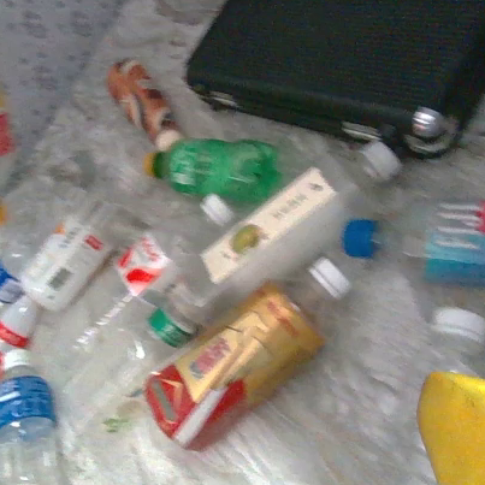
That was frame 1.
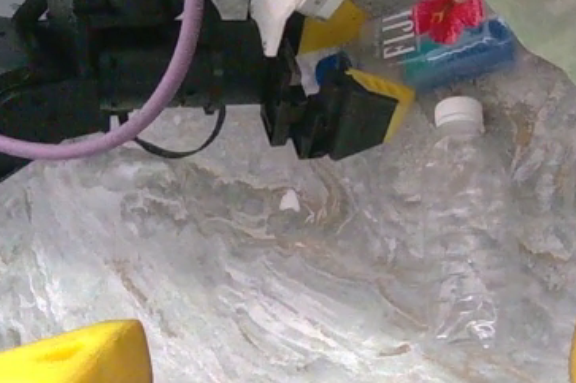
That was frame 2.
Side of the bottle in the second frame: right.
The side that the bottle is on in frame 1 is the left.
